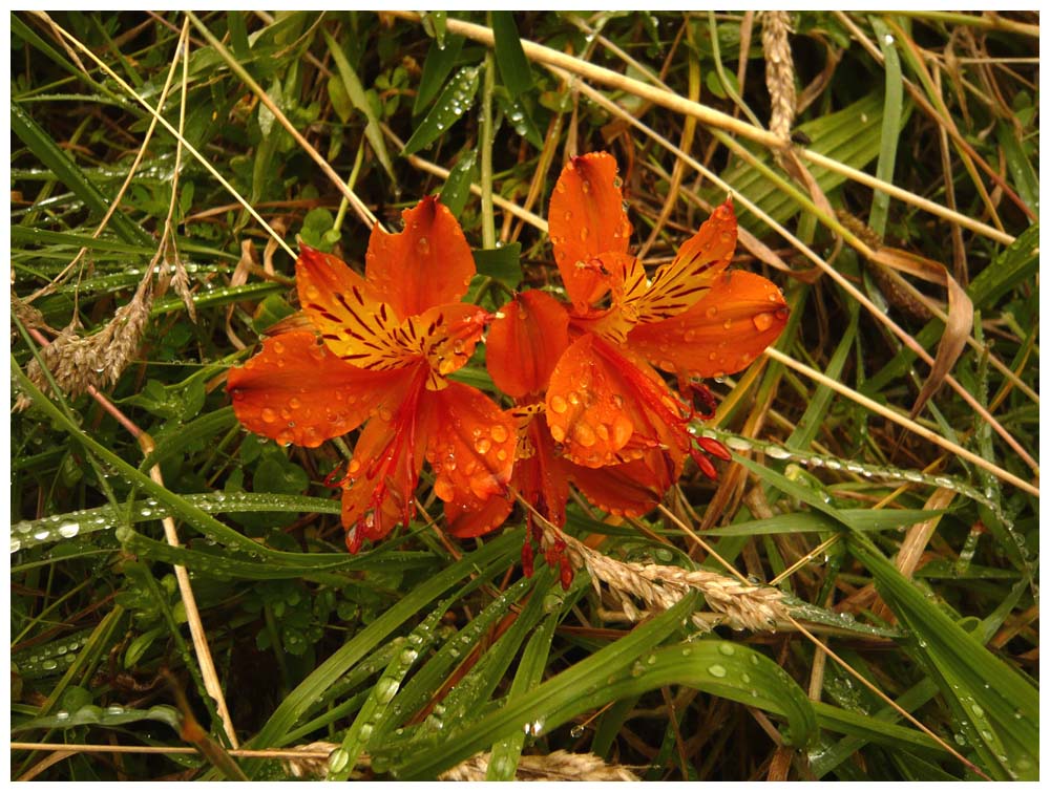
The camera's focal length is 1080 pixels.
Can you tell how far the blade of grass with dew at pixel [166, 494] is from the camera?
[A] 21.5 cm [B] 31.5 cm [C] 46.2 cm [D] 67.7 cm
A

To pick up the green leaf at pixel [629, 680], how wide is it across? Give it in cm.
1.1 cm.

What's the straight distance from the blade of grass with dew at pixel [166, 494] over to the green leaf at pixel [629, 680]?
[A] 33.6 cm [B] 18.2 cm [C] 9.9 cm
C

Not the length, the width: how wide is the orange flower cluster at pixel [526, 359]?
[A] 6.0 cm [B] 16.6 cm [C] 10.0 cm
C

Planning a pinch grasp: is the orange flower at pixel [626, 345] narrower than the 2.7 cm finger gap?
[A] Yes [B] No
B

